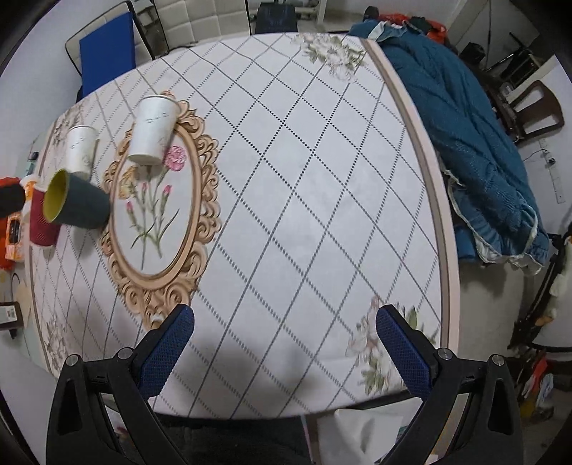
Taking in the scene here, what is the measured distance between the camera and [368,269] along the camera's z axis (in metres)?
0.271

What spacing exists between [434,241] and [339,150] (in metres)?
0.199

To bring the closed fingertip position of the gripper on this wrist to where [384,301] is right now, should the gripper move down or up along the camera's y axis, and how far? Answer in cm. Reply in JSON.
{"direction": "down", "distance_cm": 4.3}

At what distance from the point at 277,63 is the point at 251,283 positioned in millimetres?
381

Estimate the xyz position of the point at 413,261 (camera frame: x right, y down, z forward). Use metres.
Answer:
(0.183, 0.026, 0.273)

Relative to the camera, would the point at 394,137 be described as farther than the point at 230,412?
Yes

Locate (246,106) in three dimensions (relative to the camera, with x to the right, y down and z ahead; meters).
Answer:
(-0.060, -0.212, 0.289)

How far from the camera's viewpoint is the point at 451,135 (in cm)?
69.3

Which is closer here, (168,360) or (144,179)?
(168,360)

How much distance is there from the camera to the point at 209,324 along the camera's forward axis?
0.257 meters

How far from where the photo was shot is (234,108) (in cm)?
28.8

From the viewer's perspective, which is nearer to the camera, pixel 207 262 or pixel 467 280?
pixel 207 262

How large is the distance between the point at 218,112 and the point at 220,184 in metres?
0.127

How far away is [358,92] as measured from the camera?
29.8 centimetres

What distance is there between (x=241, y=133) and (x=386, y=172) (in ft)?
0.713

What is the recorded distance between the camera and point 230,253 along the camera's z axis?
10.53 inches

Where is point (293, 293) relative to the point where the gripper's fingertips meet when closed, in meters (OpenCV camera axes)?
(0.009, 0.026, 0.136)

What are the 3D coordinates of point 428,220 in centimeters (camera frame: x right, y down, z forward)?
(21.7, -3.5, 28.0)

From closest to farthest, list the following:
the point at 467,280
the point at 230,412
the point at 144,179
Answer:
the point at 230,412 < the point at 144,179 < the point at 467,280

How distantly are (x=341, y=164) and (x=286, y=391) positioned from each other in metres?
0.321

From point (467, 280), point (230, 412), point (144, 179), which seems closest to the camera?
point (230, 412)

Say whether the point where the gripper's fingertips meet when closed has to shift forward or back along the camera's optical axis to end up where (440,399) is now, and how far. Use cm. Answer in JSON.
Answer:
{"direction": "back", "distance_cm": 8.9}

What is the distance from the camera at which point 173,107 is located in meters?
0.239

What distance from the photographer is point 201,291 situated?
261 millimetres

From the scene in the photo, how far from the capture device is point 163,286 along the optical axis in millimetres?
260

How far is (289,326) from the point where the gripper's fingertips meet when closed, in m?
0.148

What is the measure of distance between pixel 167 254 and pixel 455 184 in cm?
111.8
